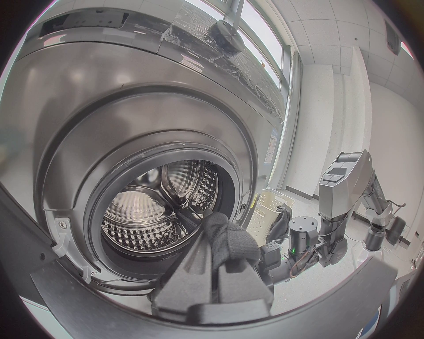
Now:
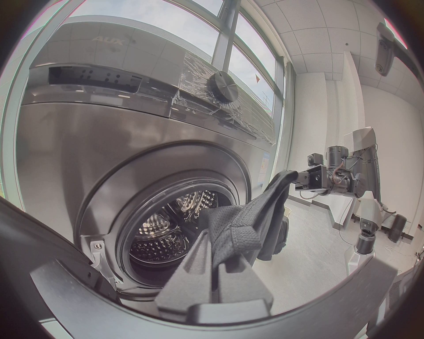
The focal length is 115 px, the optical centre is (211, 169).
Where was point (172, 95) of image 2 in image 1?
[163, 30]
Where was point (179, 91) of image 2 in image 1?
[171, 26]
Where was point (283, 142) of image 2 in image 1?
[287, 132]
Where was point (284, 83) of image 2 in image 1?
[291, 73]
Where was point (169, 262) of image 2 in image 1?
[160, 252]
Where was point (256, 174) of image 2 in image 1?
[263, 153]
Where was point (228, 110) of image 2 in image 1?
[233, 61]
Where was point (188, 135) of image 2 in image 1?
[181, 79]
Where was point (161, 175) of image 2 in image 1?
[142, 128]
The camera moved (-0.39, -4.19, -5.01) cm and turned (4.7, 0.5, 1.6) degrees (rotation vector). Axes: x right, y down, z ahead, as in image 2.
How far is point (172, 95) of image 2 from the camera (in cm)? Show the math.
In image 1: (163, 30)
Lens distortion: too large to triangulate
Depth ≈ 12.7 cm
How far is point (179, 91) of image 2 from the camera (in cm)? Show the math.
In image 1: (171, 26)
Lens distortion: too large to triangulate
Depth ≈ 12.8 cm
